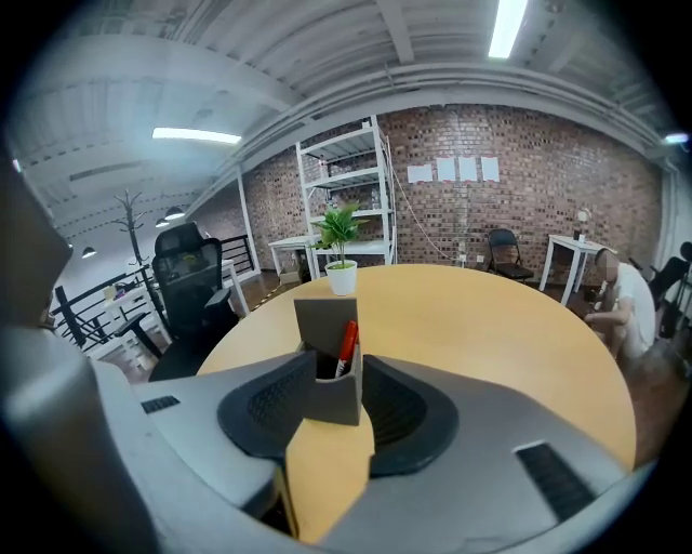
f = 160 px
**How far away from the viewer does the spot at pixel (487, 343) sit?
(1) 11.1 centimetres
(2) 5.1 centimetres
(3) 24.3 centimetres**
3

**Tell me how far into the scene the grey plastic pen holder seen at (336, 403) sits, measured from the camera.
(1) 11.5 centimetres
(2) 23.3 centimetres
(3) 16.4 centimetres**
3

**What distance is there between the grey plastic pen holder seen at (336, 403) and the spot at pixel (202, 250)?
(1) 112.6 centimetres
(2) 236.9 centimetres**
1

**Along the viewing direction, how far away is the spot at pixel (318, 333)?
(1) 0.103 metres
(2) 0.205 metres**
2

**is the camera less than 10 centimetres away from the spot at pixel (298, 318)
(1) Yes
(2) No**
2

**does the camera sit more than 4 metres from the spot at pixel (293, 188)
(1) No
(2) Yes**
1

